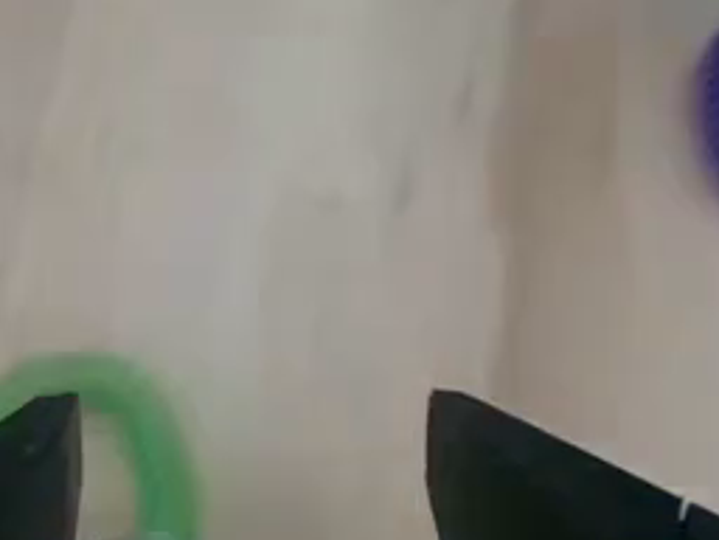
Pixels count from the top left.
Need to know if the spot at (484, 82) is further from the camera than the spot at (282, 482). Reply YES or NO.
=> YES
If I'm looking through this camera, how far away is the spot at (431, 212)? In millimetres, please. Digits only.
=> 183
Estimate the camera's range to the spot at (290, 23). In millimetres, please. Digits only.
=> 190
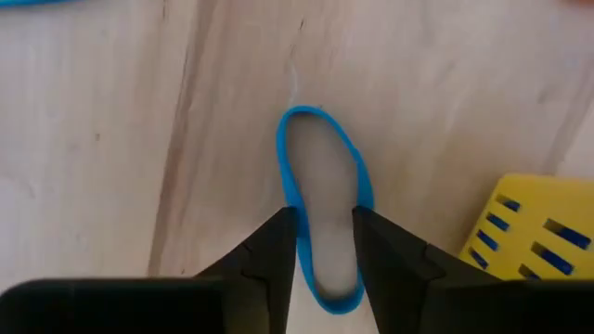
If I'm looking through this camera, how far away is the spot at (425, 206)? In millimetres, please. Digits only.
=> 109
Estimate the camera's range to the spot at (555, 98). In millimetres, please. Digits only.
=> 102
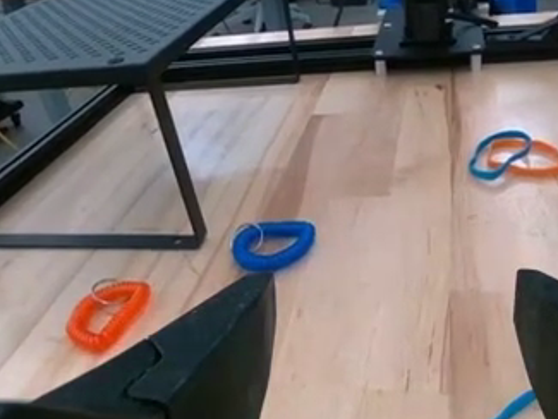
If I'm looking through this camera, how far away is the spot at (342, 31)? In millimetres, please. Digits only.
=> 734
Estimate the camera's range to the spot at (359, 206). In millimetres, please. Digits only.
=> 413
